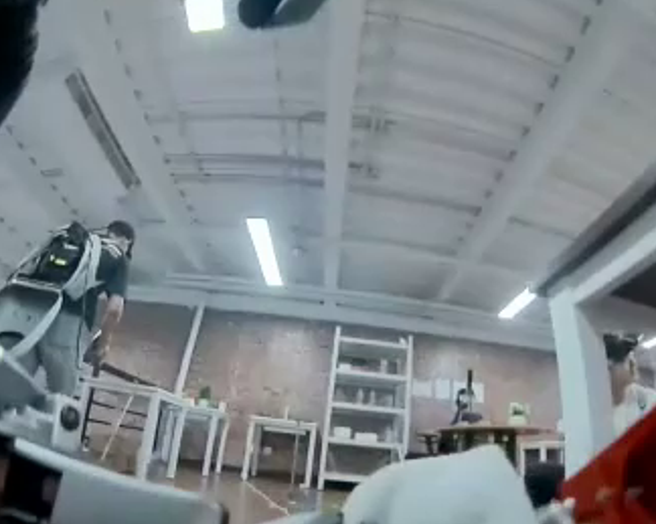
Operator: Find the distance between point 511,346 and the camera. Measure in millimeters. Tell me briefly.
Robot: The camera sees point 511,346 at a depth of 4250 millimeters.
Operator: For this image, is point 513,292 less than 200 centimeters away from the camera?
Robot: No
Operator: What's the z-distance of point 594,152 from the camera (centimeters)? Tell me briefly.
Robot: The range from the camera to point 594,152 is 215.1 centimeters.
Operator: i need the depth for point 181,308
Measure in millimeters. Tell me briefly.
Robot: In camera coordinates, point 181,308 has a depth of 4674 millimeters.
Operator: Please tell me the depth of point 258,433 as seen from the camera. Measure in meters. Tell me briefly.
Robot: The estimated depth of point 258,433 from the camera is 3.493 meters.
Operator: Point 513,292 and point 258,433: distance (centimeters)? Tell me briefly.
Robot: The distance separating point 513,292 and point 258,433 is roughly 401.8 centimeters.
